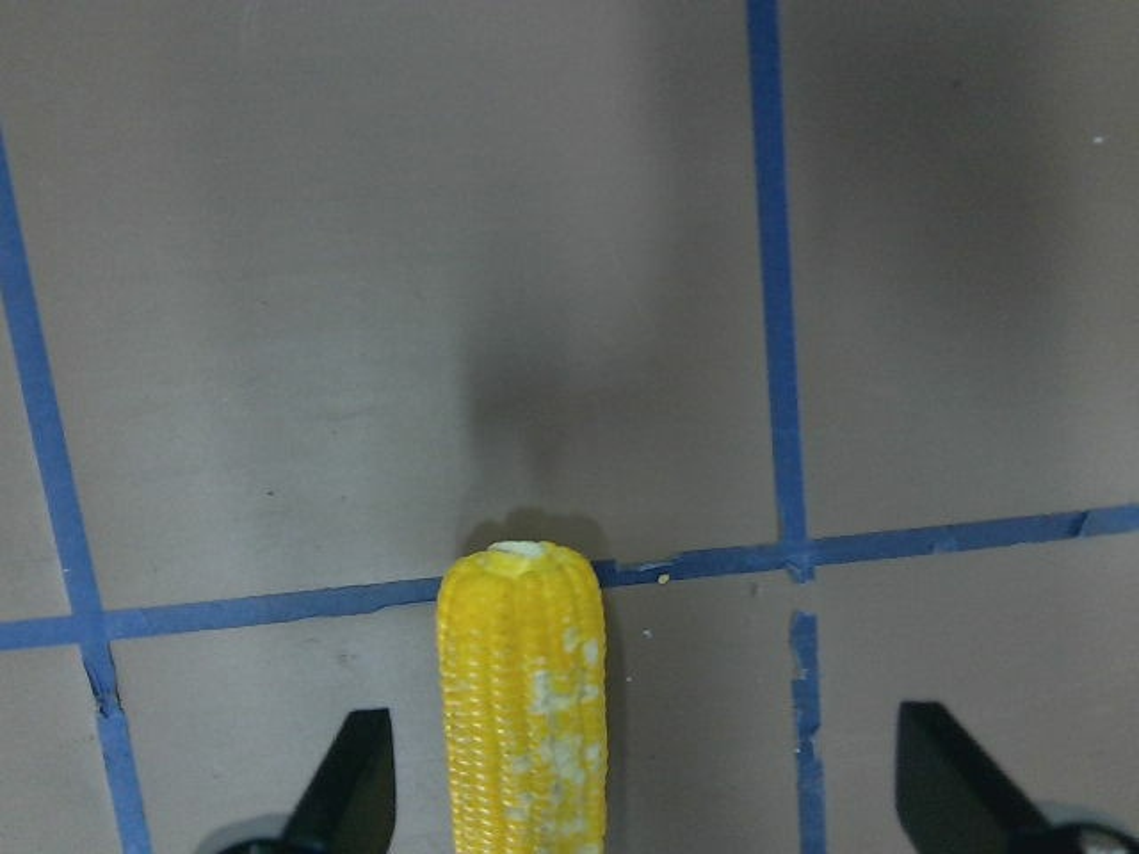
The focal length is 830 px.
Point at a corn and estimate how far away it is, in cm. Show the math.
Position in the image: (520, 604)
Edges: (444, 700), (605, 697)
Span in the image = sqrt((605 - 444)^2 + (700 - 697)^2) = 161 px
Real span: about 4.8 cm
Depth = focal length * real span / span in the image = 830 * 4.8 / 161 = 24.7 cm
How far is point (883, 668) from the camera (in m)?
0.29
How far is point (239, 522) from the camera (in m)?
0.27
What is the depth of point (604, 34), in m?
0.25
